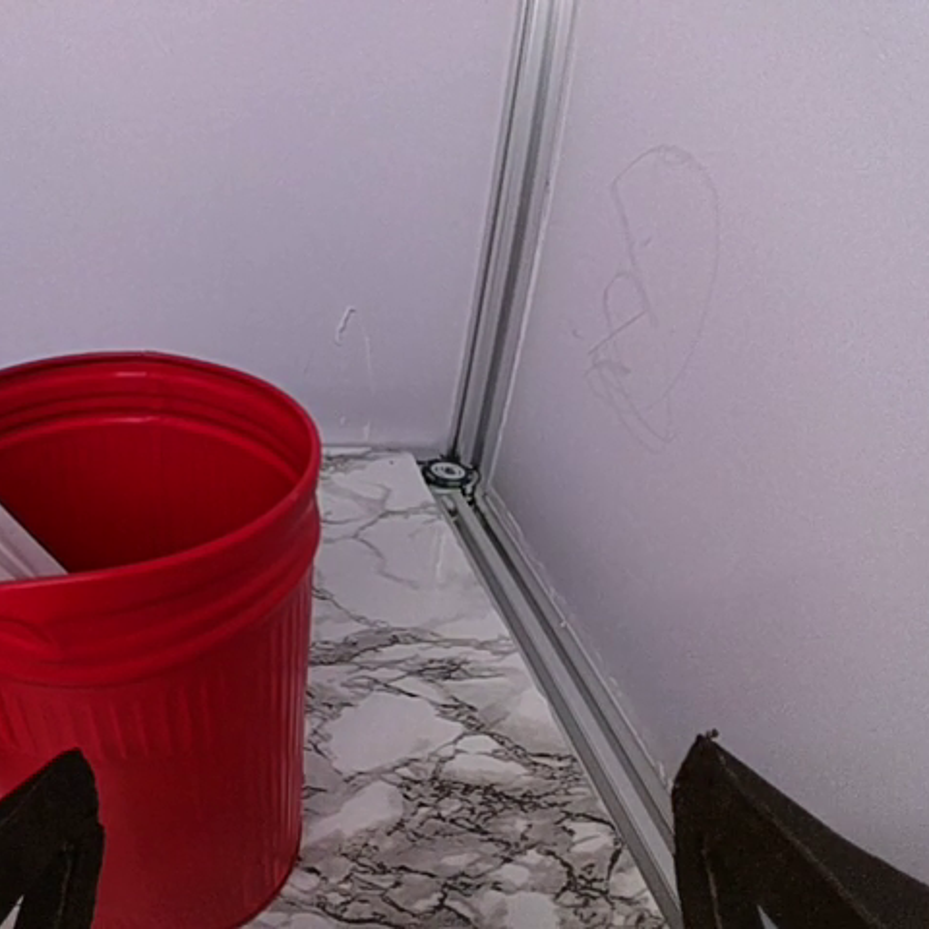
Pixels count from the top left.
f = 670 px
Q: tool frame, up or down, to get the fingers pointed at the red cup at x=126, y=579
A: Up.
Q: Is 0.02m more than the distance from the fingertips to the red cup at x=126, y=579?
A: No.
